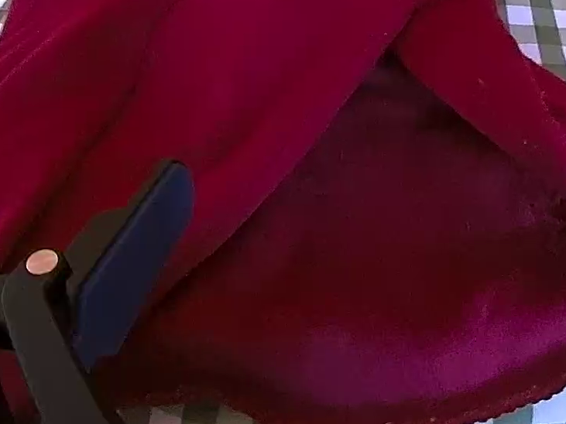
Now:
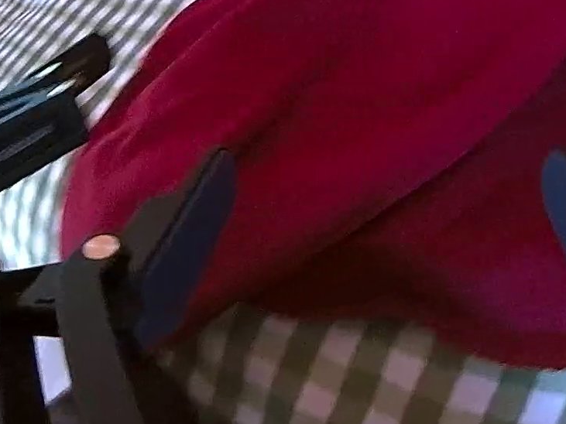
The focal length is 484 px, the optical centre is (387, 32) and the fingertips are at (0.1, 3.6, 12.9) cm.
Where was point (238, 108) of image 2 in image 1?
[30, 176]
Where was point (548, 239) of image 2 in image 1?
[353, 306]
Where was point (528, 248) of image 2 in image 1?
[333, 318]
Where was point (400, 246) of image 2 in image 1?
[202, 323]
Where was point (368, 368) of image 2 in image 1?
out of view
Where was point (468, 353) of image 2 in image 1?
out of view
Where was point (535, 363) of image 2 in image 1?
out of view
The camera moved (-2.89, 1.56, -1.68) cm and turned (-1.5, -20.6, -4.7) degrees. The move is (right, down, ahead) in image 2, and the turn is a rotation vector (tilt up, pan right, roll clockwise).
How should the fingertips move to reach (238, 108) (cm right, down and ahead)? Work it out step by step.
Same point in image 1: (30, 176)
Lens distortion: too large to triangulate
Depth by eye: about 21.3 cm
Right of the camera: about -6.8 cm
Down from the camera: about 3.5 cm
Offset = (right, down, depth) - fingertips = (-6.8, 3.5, 21.3) - (0.1, 3.6, 12.9) = (-6.9, -0.1, 8.4) cm
Is that point where the fingertips would close? no
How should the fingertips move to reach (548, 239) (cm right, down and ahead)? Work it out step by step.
Same point in image 1: (353, 306)
Lens distortion: too large to triangulate
Depth by eye: about 16.4 cm
Right of the camera: about 6.1 cm
Down from the camera: about 7.8 cm
Offset = (right, down, depth) - fingertips = (6.1, 7.8, 16.4) - (0.1, 3.6, 12.9) = (6.0, 4.2, 3.5) cm
Is that point where the fingertips would close? no
